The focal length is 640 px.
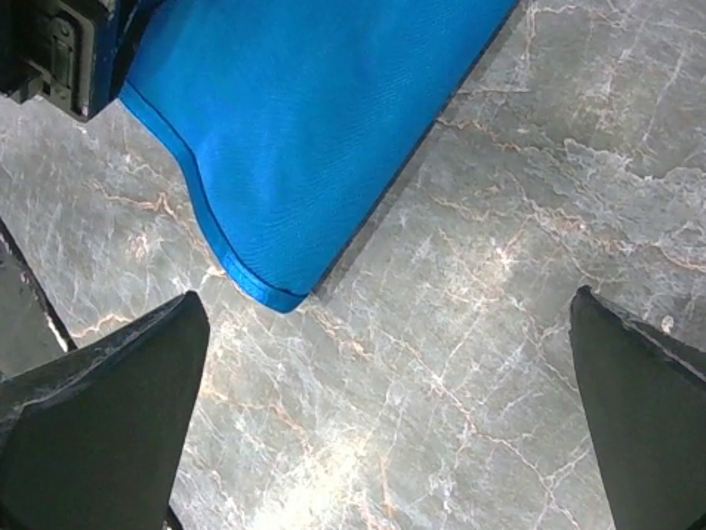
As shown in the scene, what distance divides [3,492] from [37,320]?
0.34 m

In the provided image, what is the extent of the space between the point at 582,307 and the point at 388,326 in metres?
0.10

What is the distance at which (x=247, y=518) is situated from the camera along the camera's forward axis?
282 millimetres

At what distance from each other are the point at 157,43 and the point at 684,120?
230 millimetres

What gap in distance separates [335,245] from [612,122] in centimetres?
10.2

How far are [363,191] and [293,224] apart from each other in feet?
0.09

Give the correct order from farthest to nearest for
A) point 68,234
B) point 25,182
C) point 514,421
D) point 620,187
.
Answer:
point 25,182 → point 68,234 → point 514,421 → point 620,187

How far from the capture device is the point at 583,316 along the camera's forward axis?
0.14m

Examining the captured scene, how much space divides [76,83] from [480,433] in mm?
173

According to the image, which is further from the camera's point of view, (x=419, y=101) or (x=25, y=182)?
(x=25, y=182)

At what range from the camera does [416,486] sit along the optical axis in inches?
8.93

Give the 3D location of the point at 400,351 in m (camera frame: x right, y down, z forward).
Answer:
(0.017, 0.030, 0.227)

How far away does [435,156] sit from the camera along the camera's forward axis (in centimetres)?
21.4

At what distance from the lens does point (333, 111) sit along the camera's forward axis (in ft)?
0.77

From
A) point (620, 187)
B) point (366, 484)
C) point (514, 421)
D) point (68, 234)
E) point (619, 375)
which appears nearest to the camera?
point (619, 375)

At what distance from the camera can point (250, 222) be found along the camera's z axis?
239 mm

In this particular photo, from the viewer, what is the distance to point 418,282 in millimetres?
221

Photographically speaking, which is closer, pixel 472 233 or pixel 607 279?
pixel 607 279

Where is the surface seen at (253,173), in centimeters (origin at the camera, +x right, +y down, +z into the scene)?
(-3.8, -3.5, 24.7)

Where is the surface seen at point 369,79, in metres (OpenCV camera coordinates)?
(0.006, -0.066, 0.225)

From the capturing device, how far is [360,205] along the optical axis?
22.4cm

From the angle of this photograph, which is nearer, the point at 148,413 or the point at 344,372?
the point at 148,413

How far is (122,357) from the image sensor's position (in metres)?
0.11
